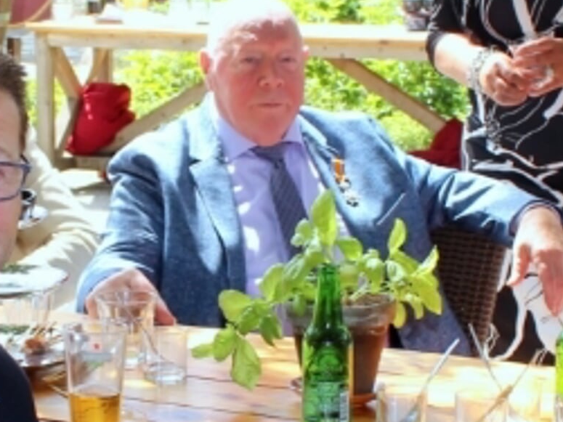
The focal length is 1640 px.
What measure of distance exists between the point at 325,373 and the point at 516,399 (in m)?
0.36

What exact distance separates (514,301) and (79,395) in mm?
1466

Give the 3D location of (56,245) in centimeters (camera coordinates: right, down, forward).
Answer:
(-50, 8, 376)

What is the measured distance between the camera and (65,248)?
3754 millimetres

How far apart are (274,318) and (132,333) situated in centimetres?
42

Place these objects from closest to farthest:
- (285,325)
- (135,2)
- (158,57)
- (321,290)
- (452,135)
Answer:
(321,290) < (285,325) < (452,135) < (135,2) < (158,57)

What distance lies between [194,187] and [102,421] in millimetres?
899

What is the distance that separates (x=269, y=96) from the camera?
330 centimetres

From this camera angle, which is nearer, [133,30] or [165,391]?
[165,391]

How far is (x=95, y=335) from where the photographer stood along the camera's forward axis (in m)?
2.43

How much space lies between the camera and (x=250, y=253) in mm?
3261

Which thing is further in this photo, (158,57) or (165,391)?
(158,57)

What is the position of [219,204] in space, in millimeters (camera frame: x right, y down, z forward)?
(-121, -13, 3259)

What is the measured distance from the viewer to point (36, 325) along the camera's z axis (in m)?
2.86

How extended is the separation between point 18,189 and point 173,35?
531cm

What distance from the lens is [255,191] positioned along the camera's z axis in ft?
10.9

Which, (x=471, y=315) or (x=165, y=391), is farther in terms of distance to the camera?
(x=471, y=315)

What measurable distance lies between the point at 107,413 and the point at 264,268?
0.84 meters

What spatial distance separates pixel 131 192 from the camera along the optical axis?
3.26 m

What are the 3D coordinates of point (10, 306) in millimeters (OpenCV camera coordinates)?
(-462, 163, 2873)

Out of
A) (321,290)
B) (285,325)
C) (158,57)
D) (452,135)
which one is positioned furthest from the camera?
(158,57)

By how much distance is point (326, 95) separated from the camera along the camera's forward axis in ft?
28.4

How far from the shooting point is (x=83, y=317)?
119 inches
